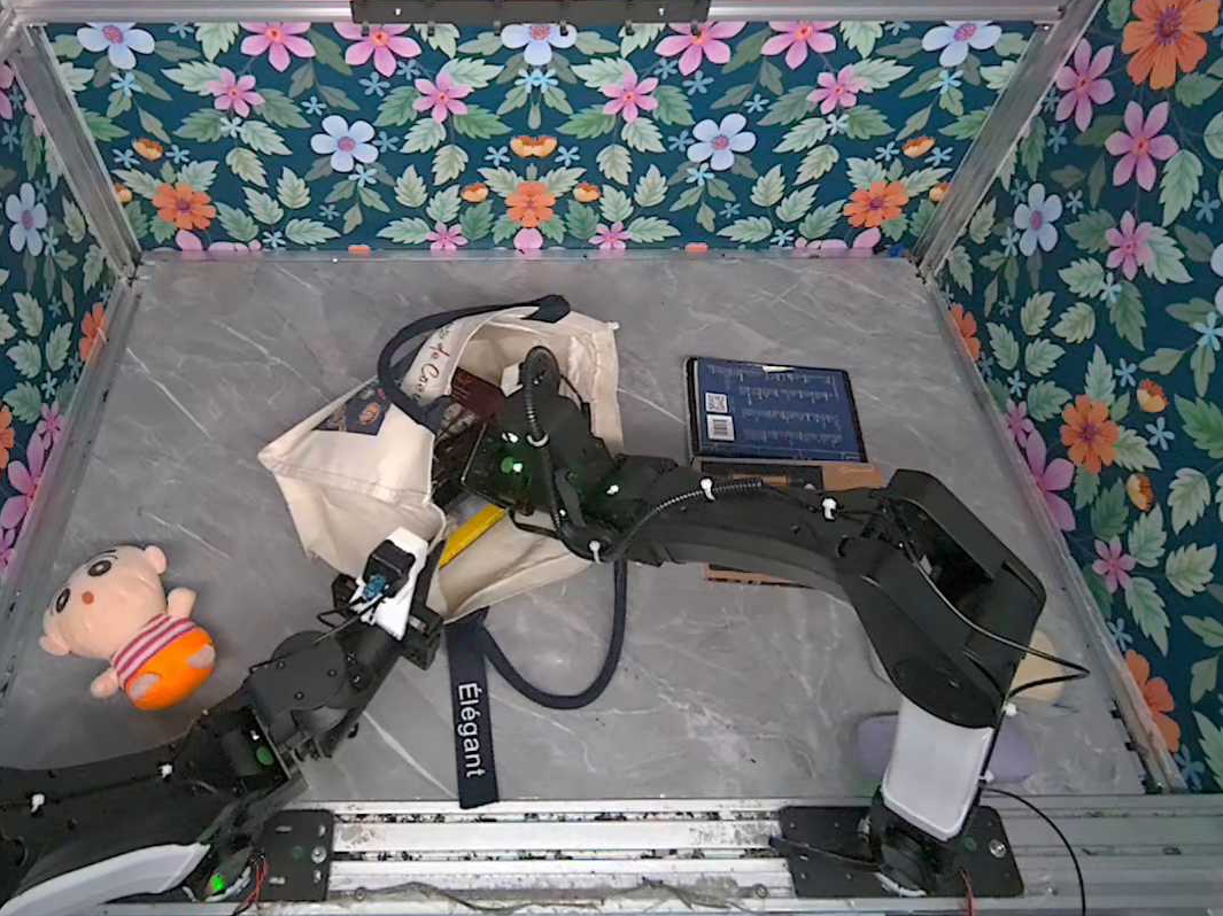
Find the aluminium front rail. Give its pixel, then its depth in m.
(1085, 885), 0.696 m
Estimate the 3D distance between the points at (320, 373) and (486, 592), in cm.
40.1
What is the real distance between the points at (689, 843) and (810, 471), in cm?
41.7
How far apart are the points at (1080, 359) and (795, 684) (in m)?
0.508
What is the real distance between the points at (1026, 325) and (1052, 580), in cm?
30.9
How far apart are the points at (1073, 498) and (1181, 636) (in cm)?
18.5
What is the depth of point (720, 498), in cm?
60.9
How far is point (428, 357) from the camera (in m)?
0.824
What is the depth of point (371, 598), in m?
0.722
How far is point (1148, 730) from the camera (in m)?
0.868
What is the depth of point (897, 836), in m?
0.660
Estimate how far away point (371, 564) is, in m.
0.653
